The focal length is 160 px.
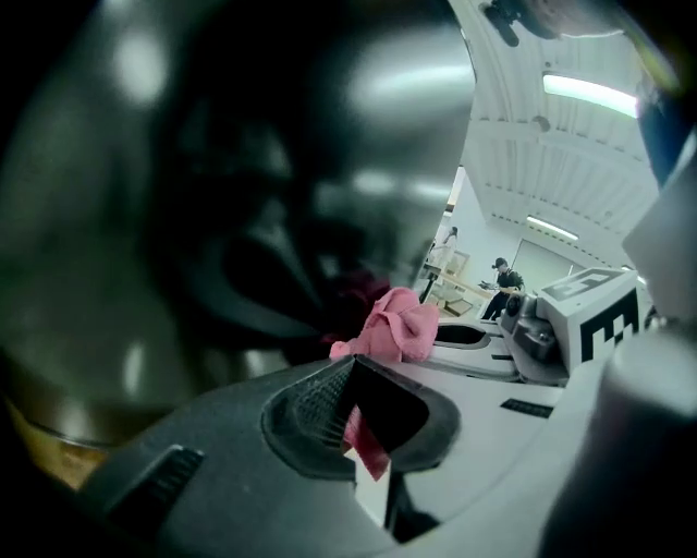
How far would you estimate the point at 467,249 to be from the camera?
15.083 ft

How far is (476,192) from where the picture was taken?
2.930 meters

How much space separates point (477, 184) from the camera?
269.2 centimetres

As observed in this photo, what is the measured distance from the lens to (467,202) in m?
4.527

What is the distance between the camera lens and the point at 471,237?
451.1cm

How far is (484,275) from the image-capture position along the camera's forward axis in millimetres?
4203

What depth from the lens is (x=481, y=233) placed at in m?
4.264

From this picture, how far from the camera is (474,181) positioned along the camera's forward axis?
8.512ft

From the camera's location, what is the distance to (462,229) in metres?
4.706
